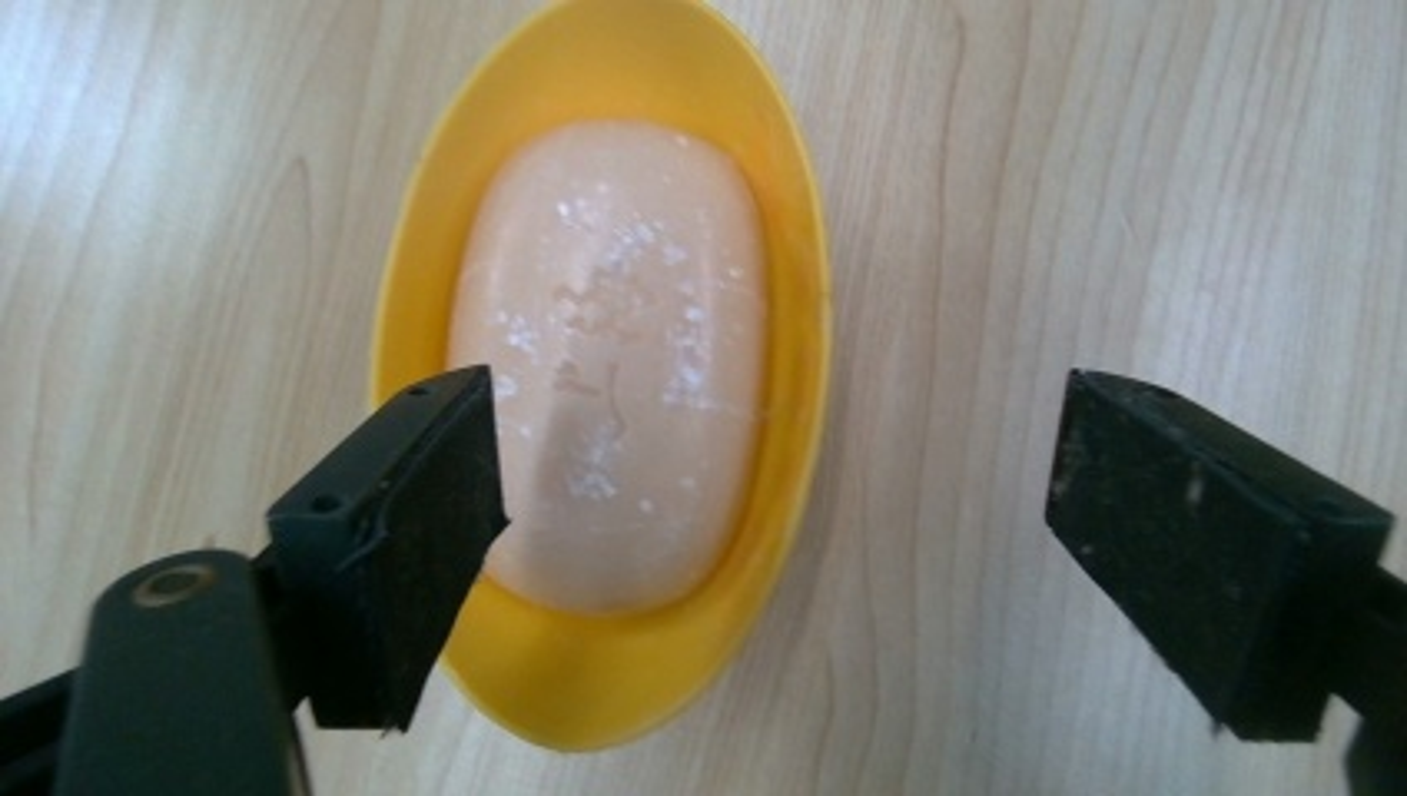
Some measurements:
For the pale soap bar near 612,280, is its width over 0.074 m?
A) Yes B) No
B)
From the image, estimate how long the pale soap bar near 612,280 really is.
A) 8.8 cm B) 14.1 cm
A)
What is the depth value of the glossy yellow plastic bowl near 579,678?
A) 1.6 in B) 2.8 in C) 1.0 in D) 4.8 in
D)
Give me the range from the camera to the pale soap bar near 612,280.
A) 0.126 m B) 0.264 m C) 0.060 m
A)
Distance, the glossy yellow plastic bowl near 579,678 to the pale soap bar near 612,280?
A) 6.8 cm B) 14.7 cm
A)
